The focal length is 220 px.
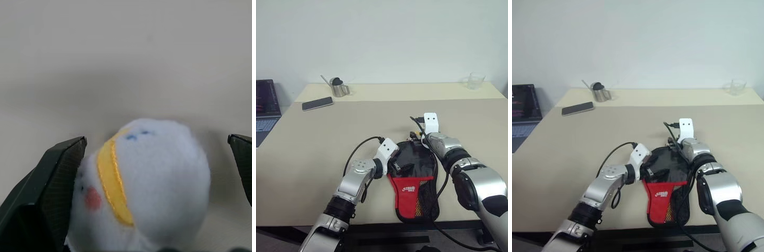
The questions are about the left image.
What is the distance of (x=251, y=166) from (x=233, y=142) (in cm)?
1.7

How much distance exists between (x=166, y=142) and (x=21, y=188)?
0.159 ft

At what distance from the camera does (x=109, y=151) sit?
0.079 meters

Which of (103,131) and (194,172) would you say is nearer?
(194,172)

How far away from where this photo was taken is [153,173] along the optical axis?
0.072m

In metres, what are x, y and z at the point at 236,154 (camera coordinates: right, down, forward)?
(0.049, 0.013, 0.092)

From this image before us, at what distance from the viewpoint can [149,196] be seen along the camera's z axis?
7.0 centimetres

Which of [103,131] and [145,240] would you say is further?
[103,131]

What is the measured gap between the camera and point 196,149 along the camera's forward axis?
79mm

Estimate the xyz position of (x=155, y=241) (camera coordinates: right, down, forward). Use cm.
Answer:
(1.0, 3.7, 6.9)

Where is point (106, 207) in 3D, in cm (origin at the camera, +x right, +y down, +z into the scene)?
(-0.7, 2.9, 7.6)

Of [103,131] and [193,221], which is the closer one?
[193,221]

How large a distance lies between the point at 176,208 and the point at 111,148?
3.0 cm

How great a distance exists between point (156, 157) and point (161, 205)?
0.016 metres

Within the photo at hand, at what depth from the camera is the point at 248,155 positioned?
0.270 ft

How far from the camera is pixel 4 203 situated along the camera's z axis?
6.2 centimetres

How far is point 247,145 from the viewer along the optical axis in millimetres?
83

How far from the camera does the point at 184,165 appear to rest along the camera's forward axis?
0.073 meters

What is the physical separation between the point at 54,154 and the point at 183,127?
1.94 inches

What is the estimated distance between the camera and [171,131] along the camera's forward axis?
0.262 feet
